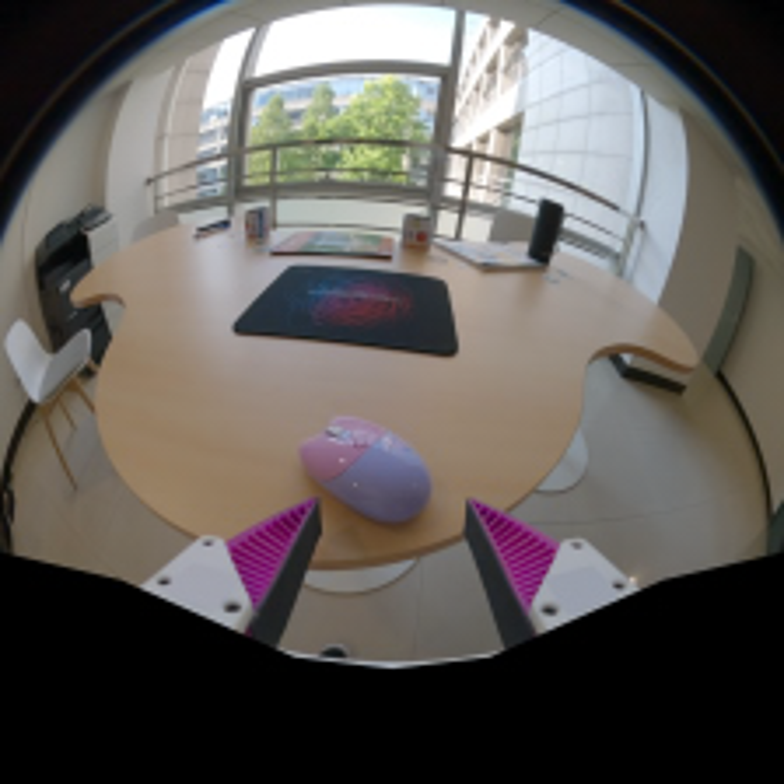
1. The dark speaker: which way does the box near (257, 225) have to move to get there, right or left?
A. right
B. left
A
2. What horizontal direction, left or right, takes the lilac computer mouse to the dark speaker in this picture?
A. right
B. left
A
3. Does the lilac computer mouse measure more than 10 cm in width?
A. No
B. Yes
A
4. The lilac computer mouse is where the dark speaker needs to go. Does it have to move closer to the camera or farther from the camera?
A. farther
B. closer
B
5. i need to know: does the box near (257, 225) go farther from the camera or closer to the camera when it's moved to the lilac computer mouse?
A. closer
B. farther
A
